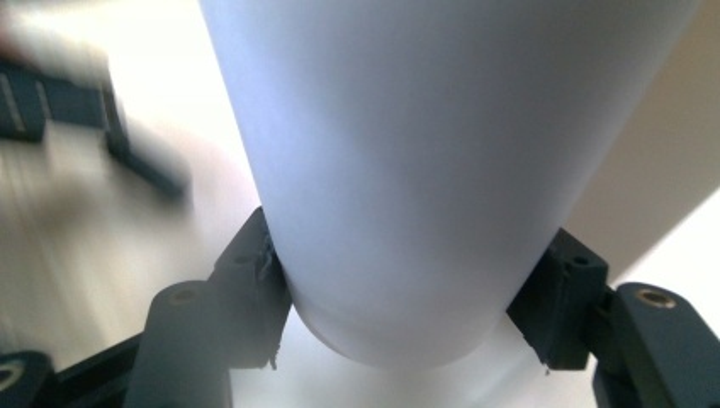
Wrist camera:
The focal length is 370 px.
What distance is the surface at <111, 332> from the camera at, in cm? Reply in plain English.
From the lens, the surface at <111, 332> is about 14.4cm away.
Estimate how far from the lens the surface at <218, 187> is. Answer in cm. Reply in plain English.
The z-distance from the camera to the surface at <218, 187> is 19.9cm.
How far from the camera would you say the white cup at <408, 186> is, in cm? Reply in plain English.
The distance from the camera to the white cup at <408, 186> comes out to 4.5cm.
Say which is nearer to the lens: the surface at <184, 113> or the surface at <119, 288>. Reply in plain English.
Between the surface at <184, 113> and the surface at <119, 288>, the one closer to the camera is the surface at <119, 288>.
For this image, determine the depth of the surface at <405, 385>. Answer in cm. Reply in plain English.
The surface at <405, 385> has a depth from the camera of 12.5cm.
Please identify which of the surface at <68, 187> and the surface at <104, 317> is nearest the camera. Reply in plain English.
Comparing how far the surface at <68, 187> and the surface at <104, 317> are from the camera, the nearer is the surface at <104, 317>.
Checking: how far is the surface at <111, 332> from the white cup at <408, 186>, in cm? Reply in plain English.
Taking depth into account, the surface at <111, 332> and the white cup at <408, 186> are 15.3cm apart.
